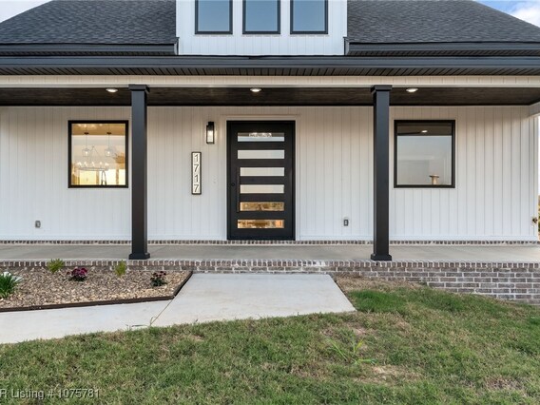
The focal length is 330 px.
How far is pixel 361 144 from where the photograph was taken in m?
6.30

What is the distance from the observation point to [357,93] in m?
5.54

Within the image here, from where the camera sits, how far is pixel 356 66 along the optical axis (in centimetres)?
448

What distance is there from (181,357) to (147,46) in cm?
495

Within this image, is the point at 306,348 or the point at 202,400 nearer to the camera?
the point at 202,400

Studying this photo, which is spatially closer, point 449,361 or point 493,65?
point 449,361

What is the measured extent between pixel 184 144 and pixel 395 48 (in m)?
3.99

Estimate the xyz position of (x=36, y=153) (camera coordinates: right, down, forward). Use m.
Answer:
(-4.52, -0.95, 6.12)

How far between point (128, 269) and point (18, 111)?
4.27 meters

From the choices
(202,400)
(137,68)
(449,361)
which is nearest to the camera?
(202,400)

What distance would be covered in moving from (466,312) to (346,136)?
3.76m

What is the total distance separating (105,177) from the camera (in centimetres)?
622

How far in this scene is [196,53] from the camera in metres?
5.75

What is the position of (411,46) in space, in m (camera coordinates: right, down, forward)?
(2.23, -2.48, 5.27)

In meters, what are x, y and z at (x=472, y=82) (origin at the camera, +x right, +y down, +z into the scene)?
(2.88, -1.72, 4.78)

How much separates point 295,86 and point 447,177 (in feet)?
12.1

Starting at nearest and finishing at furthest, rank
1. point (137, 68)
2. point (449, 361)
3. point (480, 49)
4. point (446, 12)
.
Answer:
point (449, 361)
point (137, 68)
point (480, 49)
point (446, 12)

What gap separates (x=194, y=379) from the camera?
204cm

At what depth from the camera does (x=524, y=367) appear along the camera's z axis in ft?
7.70

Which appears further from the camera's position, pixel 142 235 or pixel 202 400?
pixel 142 235

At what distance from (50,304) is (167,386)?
6.58ft

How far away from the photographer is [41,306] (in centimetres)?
316

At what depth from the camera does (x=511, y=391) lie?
6.84ft
